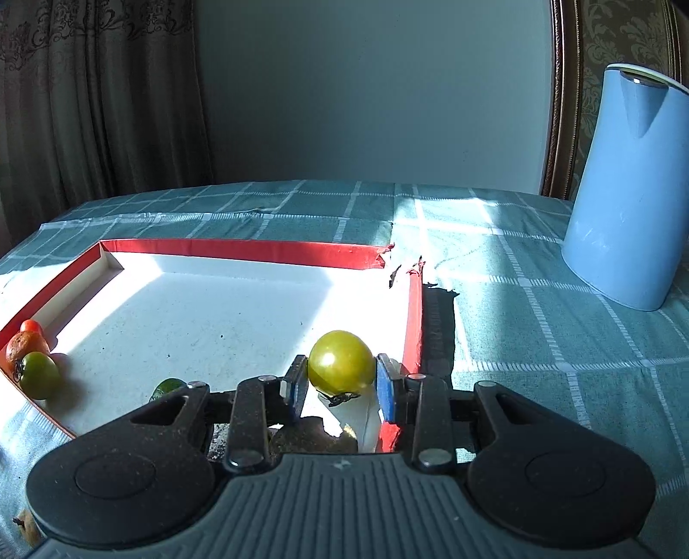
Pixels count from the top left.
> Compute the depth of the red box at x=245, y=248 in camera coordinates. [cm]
I'd say 25.8 cm.
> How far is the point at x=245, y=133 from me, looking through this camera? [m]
The point at x=245, y=133 sits about 1.082 m away.
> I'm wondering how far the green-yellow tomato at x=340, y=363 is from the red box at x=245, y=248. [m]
My estimate is 0.163 m.
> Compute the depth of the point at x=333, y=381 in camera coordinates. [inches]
Looks like 5.1 in.
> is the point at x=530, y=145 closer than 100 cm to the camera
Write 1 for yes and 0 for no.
1
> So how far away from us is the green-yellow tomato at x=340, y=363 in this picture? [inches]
About 5.1 in.
